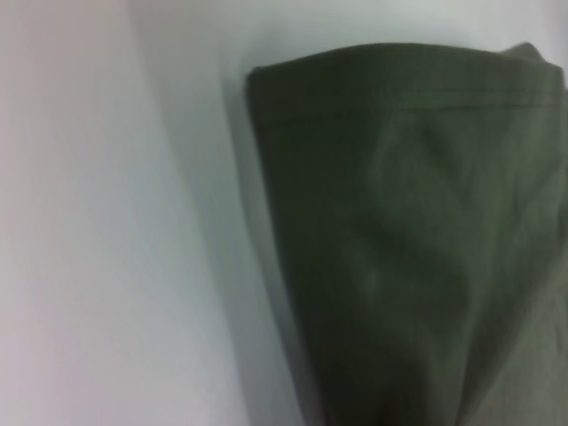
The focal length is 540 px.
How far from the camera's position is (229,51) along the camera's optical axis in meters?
0.187

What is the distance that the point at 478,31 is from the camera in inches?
13.66

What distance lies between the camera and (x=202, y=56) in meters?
0.178

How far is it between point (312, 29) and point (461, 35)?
0.147 metres

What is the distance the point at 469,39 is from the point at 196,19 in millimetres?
217

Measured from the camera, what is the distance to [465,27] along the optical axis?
33.1cm

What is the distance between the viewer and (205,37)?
0.179 metres

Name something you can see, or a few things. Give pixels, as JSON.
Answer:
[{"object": "shirt", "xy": [418, 248]}]

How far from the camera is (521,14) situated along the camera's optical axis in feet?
1.360

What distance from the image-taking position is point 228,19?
0.187 m

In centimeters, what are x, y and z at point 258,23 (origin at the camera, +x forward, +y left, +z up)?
(19.8, 0.7, 7.0)

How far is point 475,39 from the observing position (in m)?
0.341

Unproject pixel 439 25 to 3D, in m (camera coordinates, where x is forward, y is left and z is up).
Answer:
(0.305, -0.090, 0.107)
